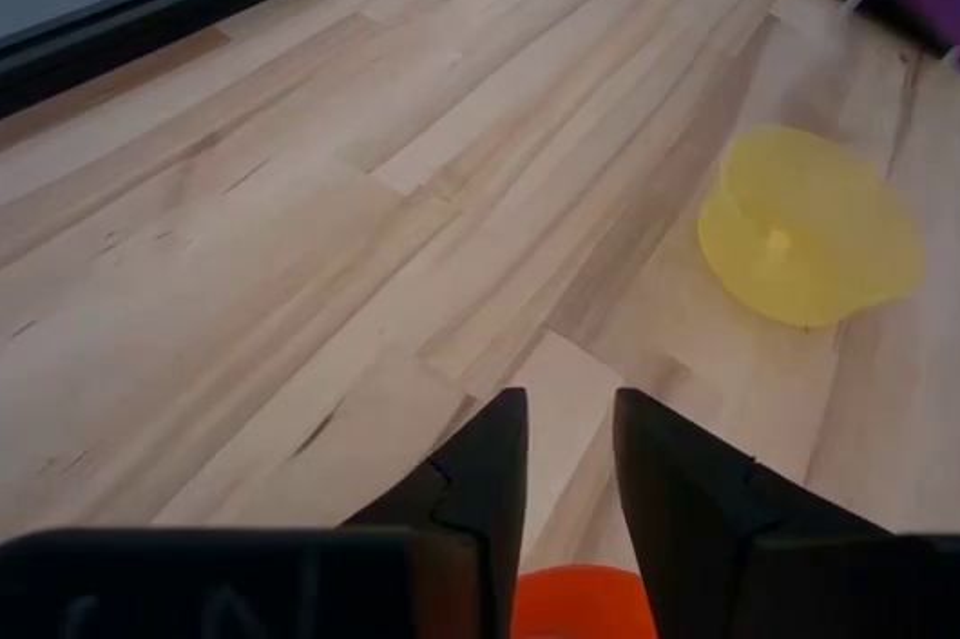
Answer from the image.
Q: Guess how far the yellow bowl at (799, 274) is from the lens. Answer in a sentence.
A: I'd estimate 28.5 cm.
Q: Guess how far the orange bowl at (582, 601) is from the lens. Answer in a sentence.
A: I'd estimate 20.9 cm.
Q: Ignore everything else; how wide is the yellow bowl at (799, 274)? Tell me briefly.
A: Roughly 11.2 cm.
